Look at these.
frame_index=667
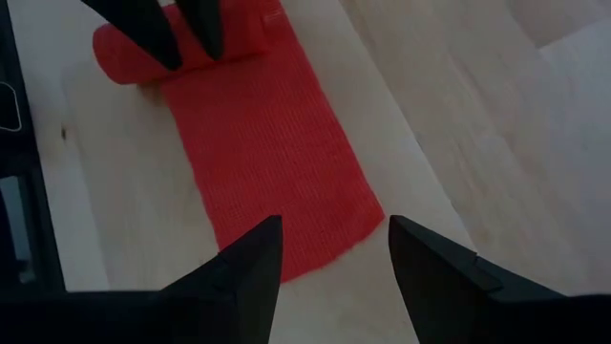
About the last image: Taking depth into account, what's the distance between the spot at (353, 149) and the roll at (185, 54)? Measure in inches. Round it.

around 5 in

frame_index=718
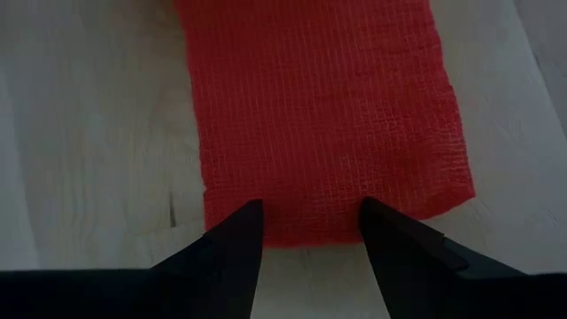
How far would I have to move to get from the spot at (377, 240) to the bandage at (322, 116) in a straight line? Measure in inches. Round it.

around 2 in

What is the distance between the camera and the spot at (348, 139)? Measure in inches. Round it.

around 4 in

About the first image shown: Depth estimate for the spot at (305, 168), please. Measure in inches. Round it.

around 8 in

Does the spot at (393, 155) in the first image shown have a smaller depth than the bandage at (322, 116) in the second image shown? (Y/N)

N

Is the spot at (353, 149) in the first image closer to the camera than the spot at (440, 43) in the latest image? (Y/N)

N

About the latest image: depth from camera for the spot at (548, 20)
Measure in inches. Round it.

around 4 in

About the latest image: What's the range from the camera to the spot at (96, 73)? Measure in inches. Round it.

around 5 in

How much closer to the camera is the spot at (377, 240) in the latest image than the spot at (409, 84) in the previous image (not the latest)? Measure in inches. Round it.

4 in

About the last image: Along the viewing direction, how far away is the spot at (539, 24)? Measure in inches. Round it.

around 4 in

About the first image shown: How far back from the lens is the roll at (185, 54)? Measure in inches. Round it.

around 7 in

